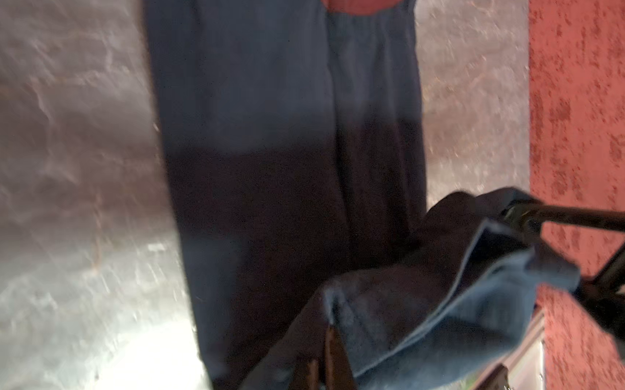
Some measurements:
- how far away is pixel (x=398, y=118) from the camera in this shot
(Unit: metres) Leave out the unit.
= 0.257
- How far is pixel (x=550, y=307) from me, looking through this camera? (Unit: metres) Leave out the unit.
= 0.511
- What's the distance from my viewpoint to pixel (x=400, y=41)? (Unit: metres) Leave out the unit.
= 0.256
- Camera-to-pixel (x=235, y=250) range? (Unit: metres) Leave out the unit.
= 0.174
- Which of pixel (x=327, y=46) and pixel (x=112, y=179) is at the front, depth-wise?
= pixel (x=112, y=179)
